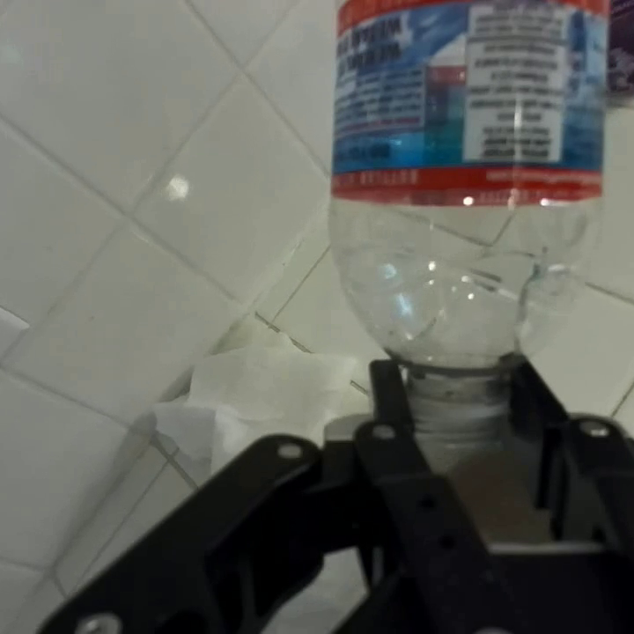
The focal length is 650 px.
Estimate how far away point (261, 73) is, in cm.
38.4
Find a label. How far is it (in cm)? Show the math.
Location: (469, 84)
Endpoints: (335, 103), (603, 103)
Size in the image = 603 − 335 = 268 px
True size ≈ 5.8 cm
Distance = focal length × true size ÷ size in the image = 650 × 5.8 ÷ 268 = 14.1 cm
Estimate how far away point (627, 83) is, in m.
0.36
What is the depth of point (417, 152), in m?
0.14
